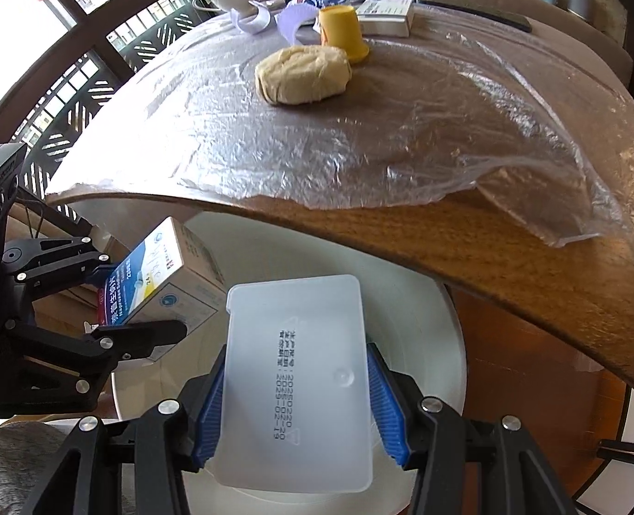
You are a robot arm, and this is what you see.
quick q: the white bin located at <434, 369> under 8cm from the cam? no
What's the depth to the translucent white plastic container located at <295, 380>? Report lengths in cm. Number only. 8.7
Give the depth of the point at <394, 116> relative to the camera. Report lengths in cm. Number only. 13.3
Which of these two is further from the camera: the point at <435, 371>, the point at <177, 291>? point at <435, 371>
What's the camera's distance to the point at <77, 146>? Report lengths in cm. Number only. 26.6
